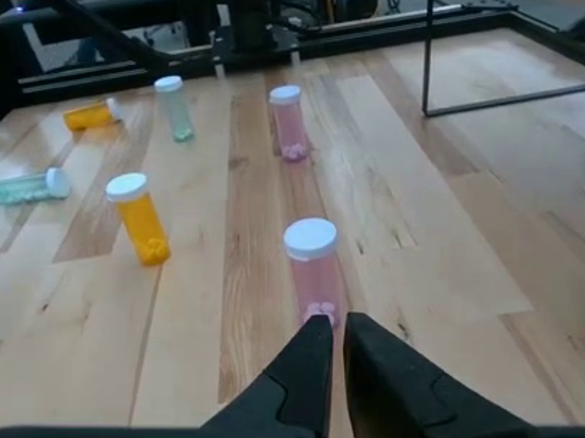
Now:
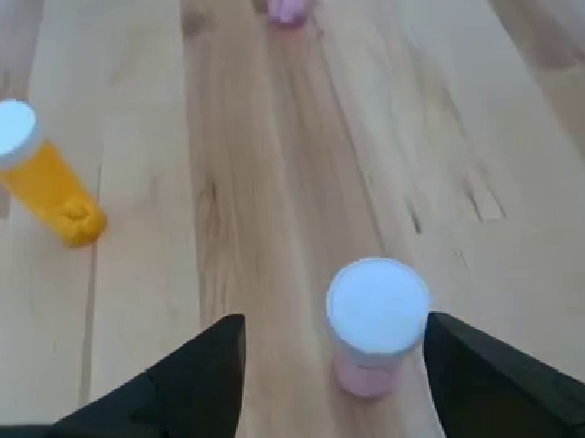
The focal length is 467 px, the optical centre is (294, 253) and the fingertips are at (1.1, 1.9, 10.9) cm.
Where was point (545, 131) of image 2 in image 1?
[447, 205]
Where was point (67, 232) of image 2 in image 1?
[145, 255]
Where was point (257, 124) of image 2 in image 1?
[268, 207]
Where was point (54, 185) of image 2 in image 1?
[146, 225]
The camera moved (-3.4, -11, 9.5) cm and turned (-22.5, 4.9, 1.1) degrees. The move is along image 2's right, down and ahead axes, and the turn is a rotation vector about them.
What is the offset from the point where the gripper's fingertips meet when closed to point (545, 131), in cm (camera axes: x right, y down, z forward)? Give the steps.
In image 1: (447, 205)
Lens distortion: small
With the camera's turn undone = (447, 205) rotated by (22.5, -4.9, -1.1) degrees = (417, 2)
Parallax in y = 2 - 131 = -129 px
Pixels from centre = 2 - 253 = -251 px
Depth = (focal length × move down - pixels from centre × move ahead) / parallax = (467 × (-11) - (-251) × 9.5) / (-129) = (-5137 - (-2384.5)) / (-129) = -2752.5 / (-129) = 21.3 cm
Right of the camera = (x - centre x) × depth / focal length = (545 - 294) × 21.3 / 467 = 11.4 cm
Down from the camera = (y - centre y) × depth / focal length = (131 - 253) × 21.3 / 467 = -5.6 cm
From the fingertips = (right, down, depth) - fingertips = (11.4, -5.6, 21.3) - (1.1, 1.9, 10.9) = (10.3, -7.5, 10.4) cm
Between the fingers? no
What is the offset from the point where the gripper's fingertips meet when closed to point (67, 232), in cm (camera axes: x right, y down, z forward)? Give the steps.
In image 1: (145, 255)
Lens distortion: small
With the camera's turn undone = (145, 255) rotated by (22.5, -4.9, -1.1) degrees = (83, 62)
Parallax in y = 62 - 232 = -170 px
Pixels from centre = 62 - 253 = -191 px
Depth = (focal length × move down - pixels from centre × move ahead) / parallax = (467 × (-11) - (-191) × 9.5) / (-170) = (-5137 - (-1814.5)) / (-170) = -3322.5 / (-170) = 19.5 cm
Right of the camera = (x - centre x) × depth / focal length = (67 - 294) × 19.5 / 467 = -9.5 cm
Down from the camera = (y - centre y) × depth / focal length = (232 - 253) × 19.5 / 467 = -0.9 cm
From the fingertips = (right, down, depth) - fingertips = (-9.5, -0.9, 19.5) - (1.1, 1.9, 10.9) = (-10.6, -2.8, 8.6) cm
Between the fingers? no
